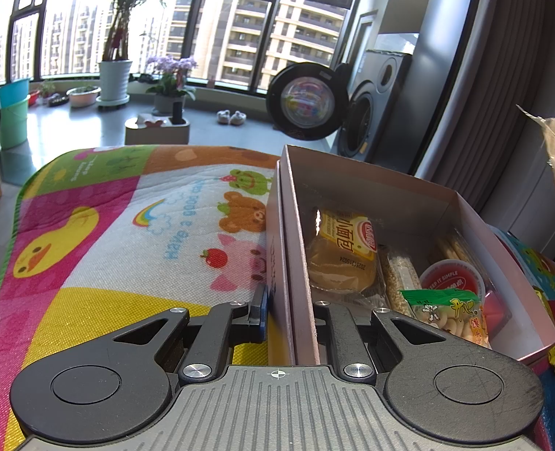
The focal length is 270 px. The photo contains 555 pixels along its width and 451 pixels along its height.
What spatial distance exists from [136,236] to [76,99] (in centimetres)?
261.6

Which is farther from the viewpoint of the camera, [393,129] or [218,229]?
[393,129]

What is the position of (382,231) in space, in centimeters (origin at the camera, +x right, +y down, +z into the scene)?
(10.5, 0.6, 26.0)

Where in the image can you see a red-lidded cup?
(452, 282)

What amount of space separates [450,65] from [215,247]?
908mm

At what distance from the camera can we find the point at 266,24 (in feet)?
6.18

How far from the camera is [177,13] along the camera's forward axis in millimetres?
1778

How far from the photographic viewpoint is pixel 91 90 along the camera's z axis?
1.92m

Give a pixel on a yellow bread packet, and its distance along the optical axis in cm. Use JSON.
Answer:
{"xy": [344, 255], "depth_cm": 17.8}

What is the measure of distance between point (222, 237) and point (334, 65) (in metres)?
2.44

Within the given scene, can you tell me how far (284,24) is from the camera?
1.90 meters

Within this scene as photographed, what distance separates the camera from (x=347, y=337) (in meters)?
0.07

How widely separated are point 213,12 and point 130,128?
1.86m

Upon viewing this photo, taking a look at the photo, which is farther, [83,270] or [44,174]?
[44,174]

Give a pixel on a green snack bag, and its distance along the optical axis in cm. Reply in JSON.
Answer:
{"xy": [448, 313], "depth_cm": 14.2}

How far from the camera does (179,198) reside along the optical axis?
0.806ft

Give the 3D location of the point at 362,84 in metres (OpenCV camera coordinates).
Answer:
(0.480, -0.792, 1.339)

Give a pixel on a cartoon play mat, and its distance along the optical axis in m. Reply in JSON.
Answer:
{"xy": [130, 240], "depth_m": 0.192}

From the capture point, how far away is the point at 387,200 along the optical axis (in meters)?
0.25

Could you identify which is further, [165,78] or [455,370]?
[165,78]

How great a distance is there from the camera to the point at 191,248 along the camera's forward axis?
192mm
